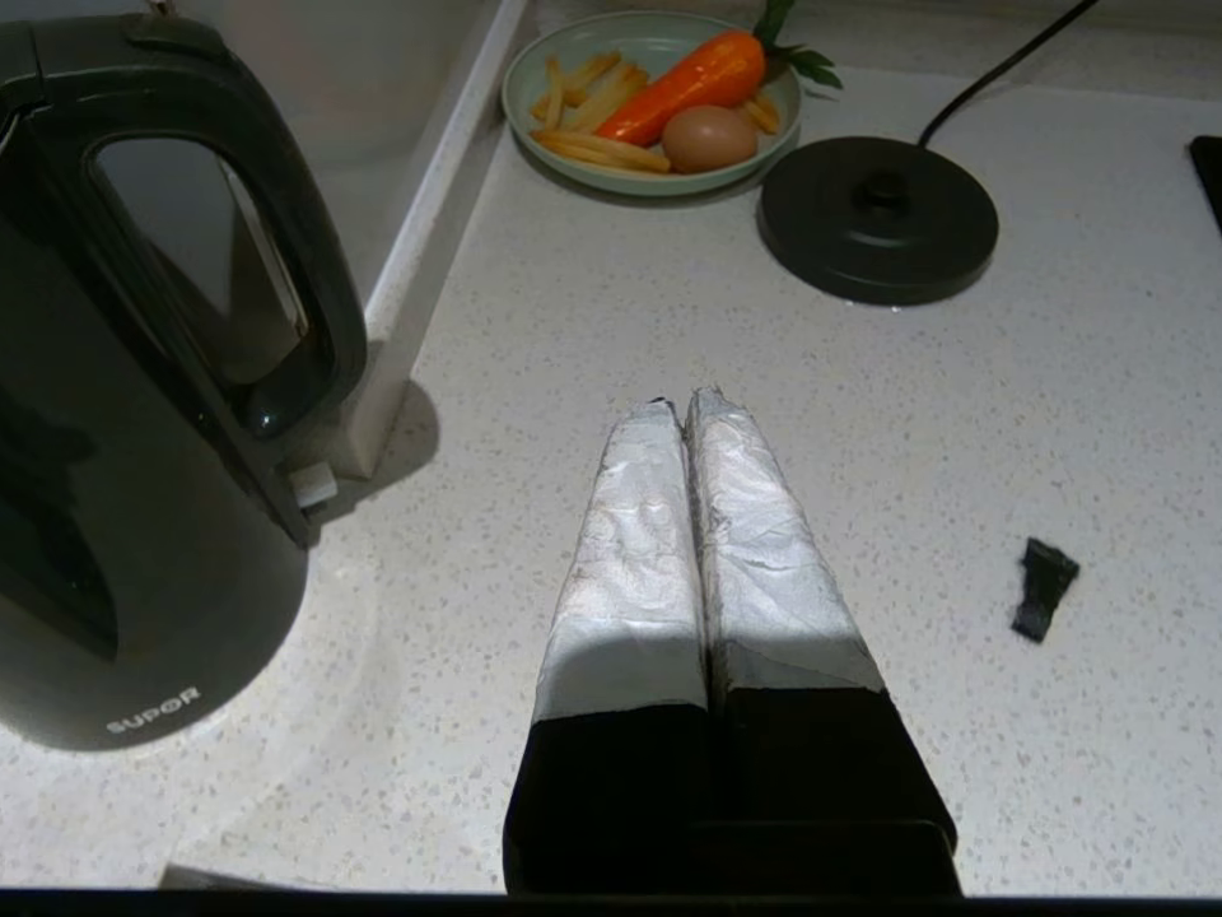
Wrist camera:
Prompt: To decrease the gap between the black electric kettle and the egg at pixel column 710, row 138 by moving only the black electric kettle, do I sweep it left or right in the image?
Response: Right

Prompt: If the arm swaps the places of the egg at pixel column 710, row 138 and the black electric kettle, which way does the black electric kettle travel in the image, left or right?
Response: Right

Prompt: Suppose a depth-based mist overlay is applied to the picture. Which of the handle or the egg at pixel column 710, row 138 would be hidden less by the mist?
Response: The handle

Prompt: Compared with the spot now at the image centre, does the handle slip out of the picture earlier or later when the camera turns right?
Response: Earlier

